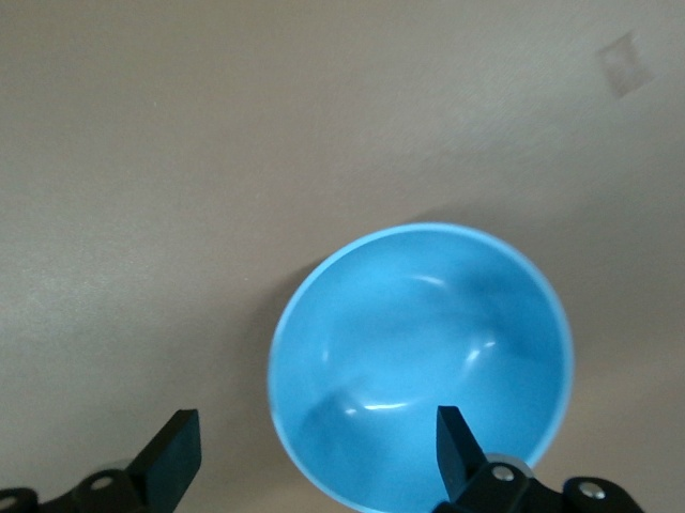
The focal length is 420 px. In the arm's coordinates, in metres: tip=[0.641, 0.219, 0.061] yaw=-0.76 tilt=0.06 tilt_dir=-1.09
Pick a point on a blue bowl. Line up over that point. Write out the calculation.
Blue bowl: at (420, 363)
Going straight down, the gripper lands at: (320, 374)
Gap right in the picture ≈ 0.054 m
Gap up in the picture ≈ -0.002 m
Picture right, in the arm's axes = (cos(yaw), sin(yaw)) = (cos(-0.76), sin(-0.76)) = (0.725, -0.689)
Picture up, in the arm's axes = (-sin(yaw), cos(yaw)) = (0.689, 0.725)
Move = gap right × picture right + gap up × picture up = 0.054 × (0.725, -0.689) + (-0.002) × (0.689, 0.725) = (0.038, -0.039) m
New position = tip + move = (0.641, 0.219) + (0.038, -0.039) = (0.679, 0.180) m
Length of the move = √(0.038² + (-0.039)²) = 0.054 m
Lined up before moving (within 0.02 m)? 0.054 ≥ 0.02, so no
